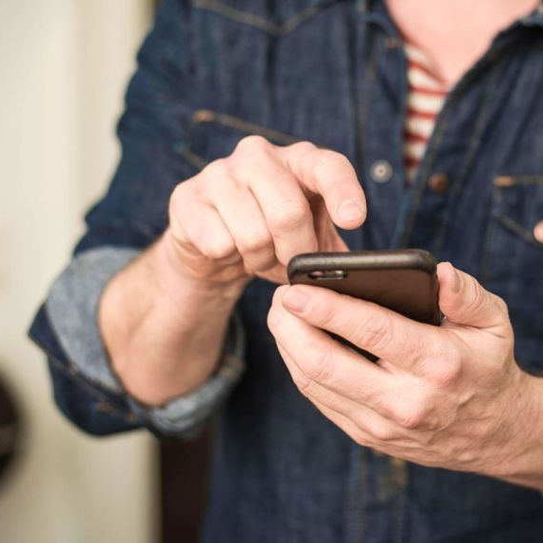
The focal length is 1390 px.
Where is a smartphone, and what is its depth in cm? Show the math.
Pixel: (376, 278)
Edges: (289, 261), (438, 291)
Size in pixels = √((438 − 289)² + (291 − 261)²) = 152 px
Actual size ≈ 7.7 cm
Depth = focal length × actual size / size in pixels = 1390 × 7.7 / 152 = 70.4 cm
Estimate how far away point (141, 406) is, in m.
0.972
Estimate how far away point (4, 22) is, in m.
1.961
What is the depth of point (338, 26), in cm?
107.8
